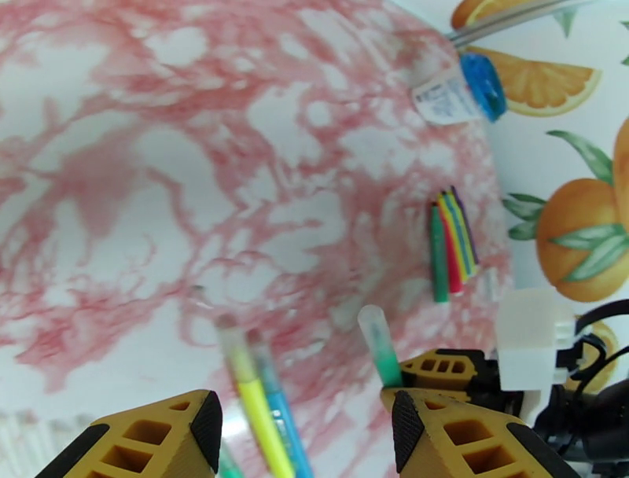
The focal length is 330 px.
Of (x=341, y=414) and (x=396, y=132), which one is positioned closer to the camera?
(x=341, y=414)

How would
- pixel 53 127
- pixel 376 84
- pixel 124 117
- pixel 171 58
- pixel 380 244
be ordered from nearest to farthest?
pixel 53 127 < pixel 124 117 < pixel 171 58 < pixel 380 244 < pixel 376 84

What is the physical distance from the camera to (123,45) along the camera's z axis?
6.70 inches

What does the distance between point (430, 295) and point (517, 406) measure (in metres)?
0.206

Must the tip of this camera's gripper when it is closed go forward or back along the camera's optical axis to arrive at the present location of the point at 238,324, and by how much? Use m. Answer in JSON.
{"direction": "forward", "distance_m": 0.122}

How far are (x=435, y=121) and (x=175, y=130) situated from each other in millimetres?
338

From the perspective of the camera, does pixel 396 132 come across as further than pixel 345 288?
Yes

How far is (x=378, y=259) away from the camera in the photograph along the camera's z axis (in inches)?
12.11

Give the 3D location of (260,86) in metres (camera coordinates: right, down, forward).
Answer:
(-0.037, -0.124, 0.242)

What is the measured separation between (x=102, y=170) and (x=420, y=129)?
1.194 ft

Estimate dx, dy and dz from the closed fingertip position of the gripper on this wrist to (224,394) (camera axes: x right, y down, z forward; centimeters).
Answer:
(-5.7, 5.1, 10.8)

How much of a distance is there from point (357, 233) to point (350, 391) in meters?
0.139

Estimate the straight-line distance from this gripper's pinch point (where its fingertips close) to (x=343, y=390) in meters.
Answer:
0.193

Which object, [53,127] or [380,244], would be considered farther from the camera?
[380,244]

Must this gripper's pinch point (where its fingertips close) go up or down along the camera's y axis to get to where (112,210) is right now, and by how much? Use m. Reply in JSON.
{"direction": "up", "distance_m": 0.067}

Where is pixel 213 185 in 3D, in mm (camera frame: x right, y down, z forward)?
(-62, -37, 211)

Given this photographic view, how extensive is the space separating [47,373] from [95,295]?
5.8 cm

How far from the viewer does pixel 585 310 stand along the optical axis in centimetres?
51.6

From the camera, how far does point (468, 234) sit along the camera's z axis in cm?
41.4

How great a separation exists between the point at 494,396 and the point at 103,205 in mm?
266

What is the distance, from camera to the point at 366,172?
31.1cm

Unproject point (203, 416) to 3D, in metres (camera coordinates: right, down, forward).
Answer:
(-0.028, 0.046, 0.076)

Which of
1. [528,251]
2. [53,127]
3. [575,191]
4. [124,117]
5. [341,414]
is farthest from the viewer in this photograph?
[528,251]

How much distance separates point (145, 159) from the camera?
18.3 centimetres

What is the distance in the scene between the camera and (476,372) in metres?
0.189

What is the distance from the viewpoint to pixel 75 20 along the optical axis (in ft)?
0.471

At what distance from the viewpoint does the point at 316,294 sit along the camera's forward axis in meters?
0.257
